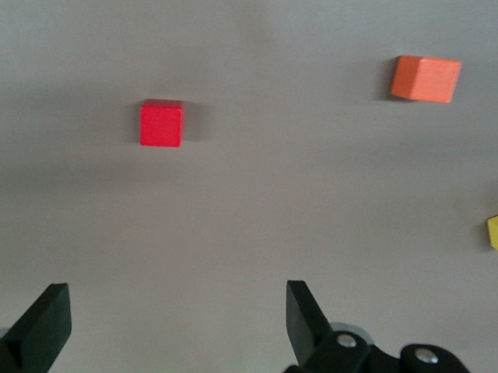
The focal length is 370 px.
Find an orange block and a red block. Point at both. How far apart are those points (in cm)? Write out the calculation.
Orange block: at (423, 77), depth ≈ 42.1 cm
Red block: at (161, 115), depth ≈ 42.9 cm
Difference across the image ≈ 30.8 cm
Depth difference = 42.9 − 42.1 = 0.8 cm
Total distance = √(difference across the image² + depth difference²) = √(30.8² + 0.8²) = 30.8 cm
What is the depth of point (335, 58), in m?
0.45
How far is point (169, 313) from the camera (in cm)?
56.8
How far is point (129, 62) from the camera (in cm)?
44.9
